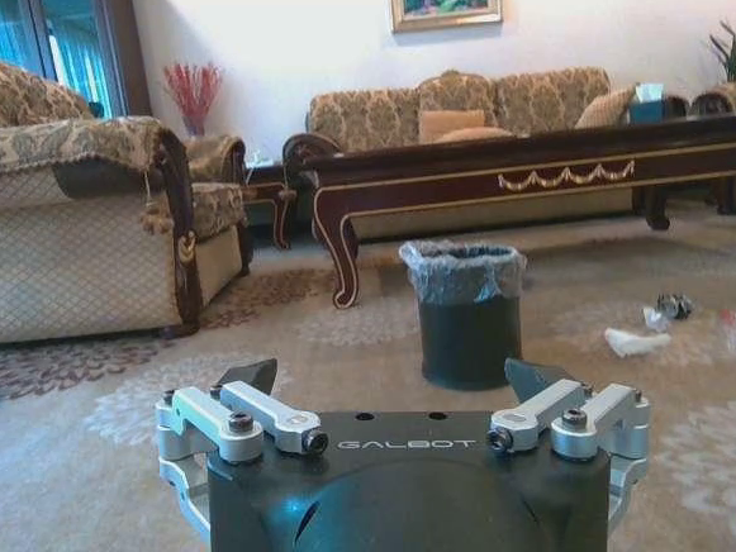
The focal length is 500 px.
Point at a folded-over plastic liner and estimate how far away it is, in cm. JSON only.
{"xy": [447, 272], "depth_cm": 99.0}
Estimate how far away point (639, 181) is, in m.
1.623
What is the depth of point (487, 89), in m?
3.411
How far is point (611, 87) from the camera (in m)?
3.660
